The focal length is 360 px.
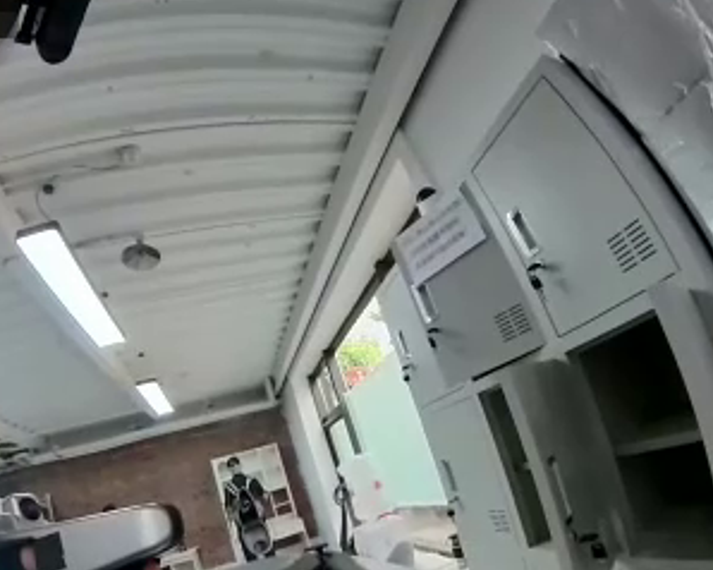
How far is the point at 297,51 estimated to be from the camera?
1.565m

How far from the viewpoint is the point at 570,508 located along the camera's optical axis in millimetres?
425

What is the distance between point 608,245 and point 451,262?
37.0 centimetres

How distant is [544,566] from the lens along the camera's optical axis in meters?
0.646

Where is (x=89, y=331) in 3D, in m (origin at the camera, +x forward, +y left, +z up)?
(2.027, 1.758, -0.228)

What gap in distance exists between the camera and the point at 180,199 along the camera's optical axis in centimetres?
199.7

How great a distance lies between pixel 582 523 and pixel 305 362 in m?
4.068

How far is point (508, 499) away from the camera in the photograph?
0.774m

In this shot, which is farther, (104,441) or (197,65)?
(104,441)

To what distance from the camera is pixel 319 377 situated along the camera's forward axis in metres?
4.403

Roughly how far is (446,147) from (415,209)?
0.796 m

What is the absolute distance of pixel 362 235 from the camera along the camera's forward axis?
95.26 inches

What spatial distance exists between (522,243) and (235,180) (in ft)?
5.778

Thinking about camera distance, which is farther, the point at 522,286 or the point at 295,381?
the point at 295,381

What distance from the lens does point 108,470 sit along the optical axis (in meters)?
3.820

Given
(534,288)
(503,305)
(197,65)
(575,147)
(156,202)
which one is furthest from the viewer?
(156,202)

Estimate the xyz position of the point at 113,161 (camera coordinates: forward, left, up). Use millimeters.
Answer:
(1594, 1172, 666)

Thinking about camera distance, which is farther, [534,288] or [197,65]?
[197,65]

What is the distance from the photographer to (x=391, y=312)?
4.128 ft

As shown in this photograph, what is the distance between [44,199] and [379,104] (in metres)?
1.764

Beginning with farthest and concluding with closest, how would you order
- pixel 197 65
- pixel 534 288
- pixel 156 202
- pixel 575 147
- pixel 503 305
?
pixel 156 202
pixel 197 65
pixel 503 305
pixel 534 288
pixel 575 147

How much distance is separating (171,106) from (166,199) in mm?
596

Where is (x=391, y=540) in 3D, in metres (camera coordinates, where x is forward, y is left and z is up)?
(1.887, -0.245, -1.581)
